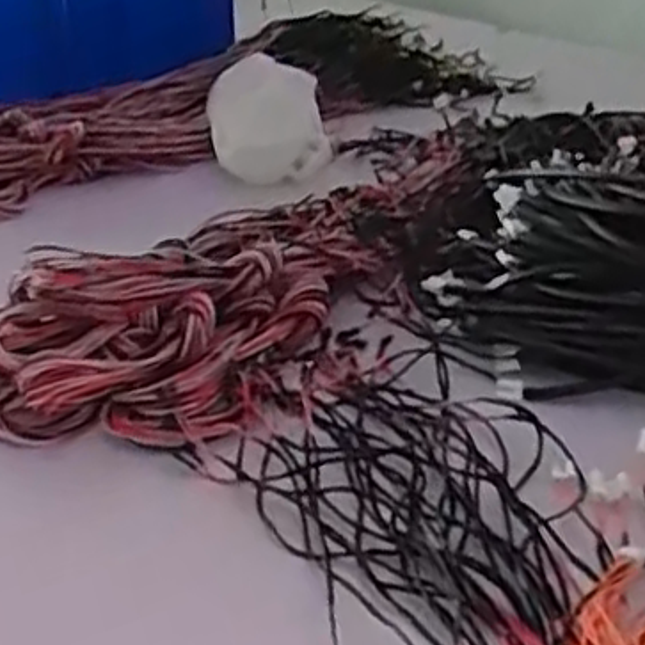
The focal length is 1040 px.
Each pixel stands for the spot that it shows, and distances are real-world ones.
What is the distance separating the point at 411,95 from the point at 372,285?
1.862 ft

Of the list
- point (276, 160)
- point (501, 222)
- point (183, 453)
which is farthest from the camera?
point (276, 160)

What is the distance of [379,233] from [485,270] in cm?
11.7

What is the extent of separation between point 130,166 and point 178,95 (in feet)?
0.525

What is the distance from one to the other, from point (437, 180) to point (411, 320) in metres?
0.196

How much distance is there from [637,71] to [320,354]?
930 millimetres

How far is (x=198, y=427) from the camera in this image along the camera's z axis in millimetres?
704

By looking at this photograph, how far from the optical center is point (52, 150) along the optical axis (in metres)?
1.108

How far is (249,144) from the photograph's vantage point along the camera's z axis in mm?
1095

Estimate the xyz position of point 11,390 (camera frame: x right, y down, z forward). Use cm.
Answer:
(-21.4, 4.7, 70.5)

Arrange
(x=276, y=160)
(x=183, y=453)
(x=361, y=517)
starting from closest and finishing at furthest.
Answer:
(x=361, y=517) < (x=183, y=453) < (x=276, y=160)

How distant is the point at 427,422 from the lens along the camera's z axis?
0.710 meters

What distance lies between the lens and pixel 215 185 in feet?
3.757

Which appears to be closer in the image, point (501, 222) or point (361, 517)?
point (361, 517)

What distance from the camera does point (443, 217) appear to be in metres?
0.927

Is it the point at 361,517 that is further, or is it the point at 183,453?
the point at 183,453

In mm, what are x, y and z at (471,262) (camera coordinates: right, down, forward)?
(122, -50, 856)

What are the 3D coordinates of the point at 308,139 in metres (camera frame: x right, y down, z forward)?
(-0.015, -0.196, 1.105)

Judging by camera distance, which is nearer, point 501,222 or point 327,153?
point 501,222

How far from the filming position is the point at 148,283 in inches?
30.99

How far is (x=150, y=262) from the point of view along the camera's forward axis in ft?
2.650

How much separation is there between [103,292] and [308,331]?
0.158 meters

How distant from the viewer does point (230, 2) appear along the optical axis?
1753 mm
